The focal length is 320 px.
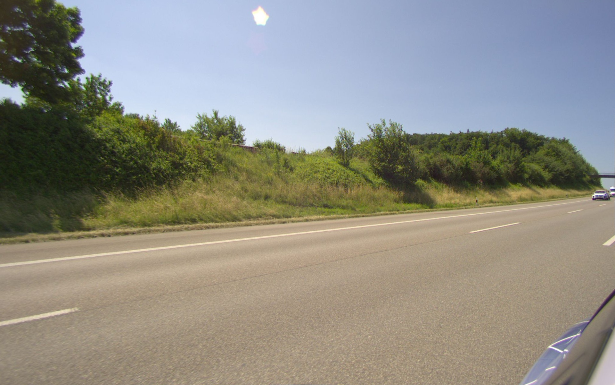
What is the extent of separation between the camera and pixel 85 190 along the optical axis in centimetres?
1459

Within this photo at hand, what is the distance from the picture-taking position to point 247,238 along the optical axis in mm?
10164

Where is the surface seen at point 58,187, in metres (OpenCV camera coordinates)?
(-10.88, -0.04, 14.14)

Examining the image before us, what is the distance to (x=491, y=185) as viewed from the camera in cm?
4746

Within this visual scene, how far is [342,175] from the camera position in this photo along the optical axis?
26742 millimetres

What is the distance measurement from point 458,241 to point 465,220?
7836 millimetres

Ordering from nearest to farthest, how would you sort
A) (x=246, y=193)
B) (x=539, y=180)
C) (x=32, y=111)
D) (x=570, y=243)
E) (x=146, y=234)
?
1. (x=570, y=243)
2. (x=146, y=234)
3. (x=32, y=111)
4. (x=246, y=193)
5. (x=539, y=180)

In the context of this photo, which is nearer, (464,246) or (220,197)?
(464,246)

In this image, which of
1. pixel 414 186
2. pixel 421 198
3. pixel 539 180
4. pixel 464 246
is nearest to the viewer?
pixel 464 246

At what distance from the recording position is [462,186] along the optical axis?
3988 cm

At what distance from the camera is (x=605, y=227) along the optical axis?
1325 centimetres

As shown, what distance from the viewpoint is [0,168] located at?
13123 millimetres

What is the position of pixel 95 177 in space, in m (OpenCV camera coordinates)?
(-9.75, -0.52, 14.94)

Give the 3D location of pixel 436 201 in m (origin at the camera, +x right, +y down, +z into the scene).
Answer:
(13.29, 1.22, 31.74)

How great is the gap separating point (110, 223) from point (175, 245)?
5727 millimetres

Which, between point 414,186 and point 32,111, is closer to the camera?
point 32,111

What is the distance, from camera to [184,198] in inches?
646

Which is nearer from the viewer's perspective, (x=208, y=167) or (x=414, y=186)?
(x=208, y=167)

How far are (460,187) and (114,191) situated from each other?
37.9 metres

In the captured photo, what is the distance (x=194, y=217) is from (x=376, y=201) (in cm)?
1597

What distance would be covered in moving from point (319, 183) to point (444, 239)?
14.9 m

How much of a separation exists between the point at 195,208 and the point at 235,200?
9.18 feet

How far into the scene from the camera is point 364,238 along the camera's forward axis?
32.8 feet
